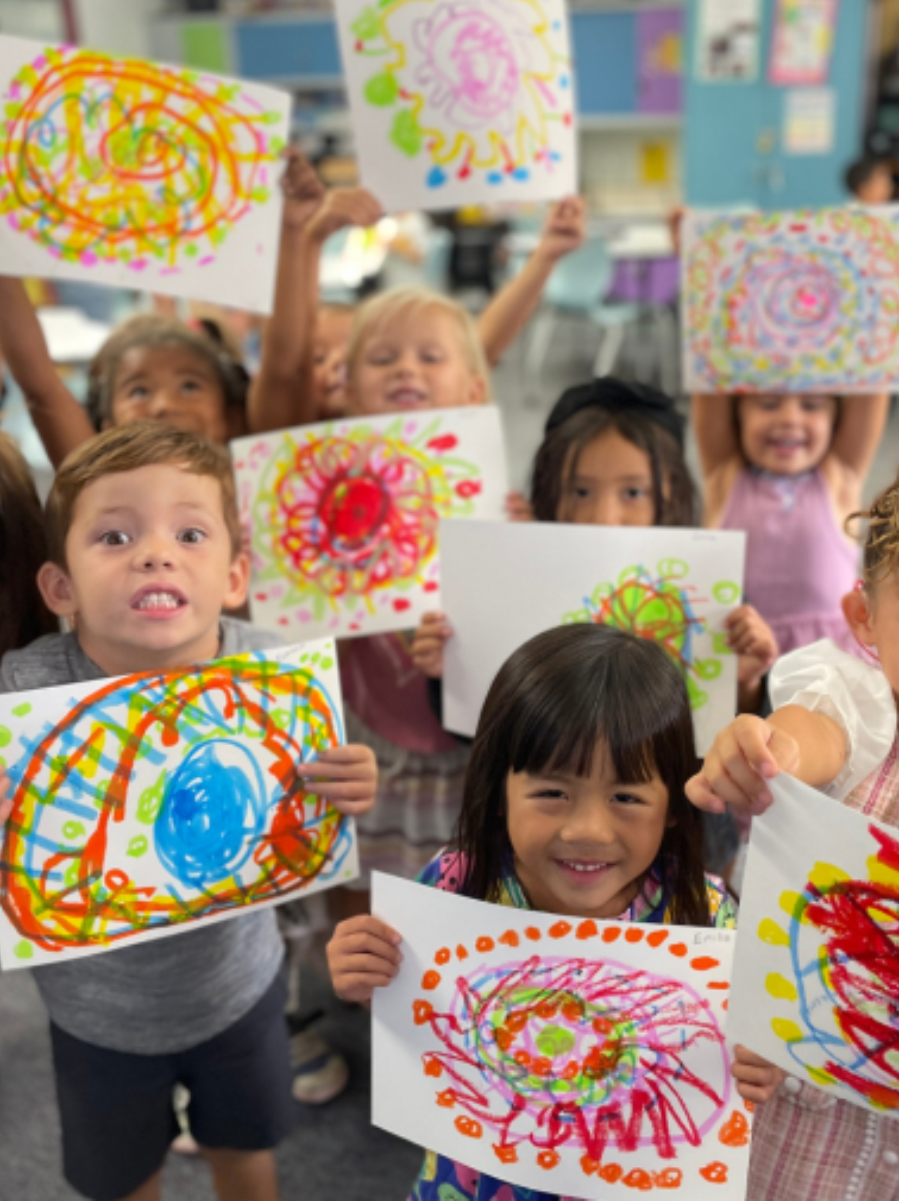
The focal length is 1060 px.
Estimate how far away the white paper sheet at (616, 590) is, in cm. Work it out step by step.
Edges: (443, 657), (738, 657)
Real size ≈ 35.0 cm
Size in the image = 738 - 443 = 295 px
Depth = focal length × real size / size in the image = 1060 × 35.0 / 295 = 125.8 cm
